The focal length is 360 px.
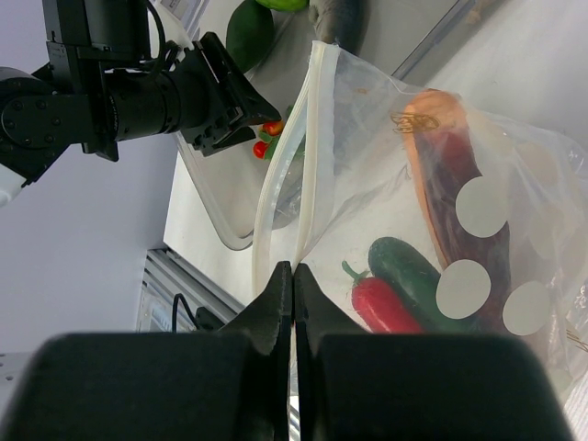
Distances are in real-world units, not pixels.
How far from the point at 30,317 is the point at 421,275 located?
2.270 ft

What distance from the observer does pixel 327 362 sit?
34 mm

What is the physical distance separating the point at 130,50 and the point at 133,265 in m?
0.551

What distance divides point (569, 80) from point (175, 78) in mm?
329

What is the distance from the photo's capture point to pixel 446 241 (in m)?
0.220

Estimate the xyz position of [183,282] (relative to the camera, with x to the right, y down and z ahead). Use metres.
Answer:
(-0.210, 0.107, 0.659)

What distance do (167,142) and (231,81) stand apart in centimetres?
39.5

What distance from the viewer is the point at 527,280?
0.246 m

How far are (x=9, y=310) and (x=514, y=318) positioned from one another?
724 millimetres

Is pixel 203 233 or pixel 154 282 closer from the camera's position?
pixel 203 233

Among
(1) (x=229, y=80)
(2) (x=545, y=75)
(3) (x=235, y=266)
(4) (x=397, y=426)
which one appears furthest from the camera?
(3) (x=235, y=266)

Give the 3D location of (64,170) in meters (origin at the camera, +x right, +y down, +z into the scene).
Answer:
(-0.379, -0.088, 0.579)

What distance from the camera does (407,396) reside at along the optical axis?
31 millimetres

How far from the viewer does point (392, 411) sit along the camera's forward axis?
1.19 inches

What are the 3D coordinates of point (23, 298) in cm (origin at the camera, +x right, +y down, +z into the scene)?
(-46.5, 12.5, 60.3)

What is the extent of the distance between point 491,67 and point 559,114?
71 mm

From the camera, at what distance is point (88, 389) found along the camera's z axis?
1.23 inches

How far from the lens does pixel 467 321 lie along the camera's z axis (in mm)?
217

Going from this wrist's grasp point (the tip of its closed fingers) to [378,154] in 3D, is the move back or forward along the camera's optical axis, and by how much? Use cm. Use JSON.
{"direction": "forward", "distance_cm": 6.6}

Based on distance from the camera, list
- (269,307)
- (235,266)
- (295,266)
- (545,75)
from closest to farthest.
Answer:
1. (269,307)
2. (295,266)
3. (545,75)
4. (235,266)

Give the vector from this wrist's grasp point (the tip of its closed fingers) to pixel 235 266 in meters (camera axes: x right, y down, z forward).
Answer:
(-0.094, 0.046, 0.409)

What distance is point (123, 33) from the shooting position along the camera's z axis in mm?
267

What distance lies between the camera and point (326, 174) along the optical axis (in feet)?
0.497

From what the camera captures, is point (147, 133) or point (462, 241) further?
point (147, 133)

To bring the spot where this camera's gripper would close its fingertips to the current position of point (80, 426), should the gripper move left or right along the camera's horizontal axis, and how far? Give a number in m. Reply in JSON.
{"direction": "left", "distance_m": 0.016}

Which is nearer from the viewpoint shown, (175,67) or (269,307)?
(269,307)

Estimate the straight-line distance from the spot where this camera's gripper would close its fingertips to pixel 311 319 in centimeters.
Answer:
6.2
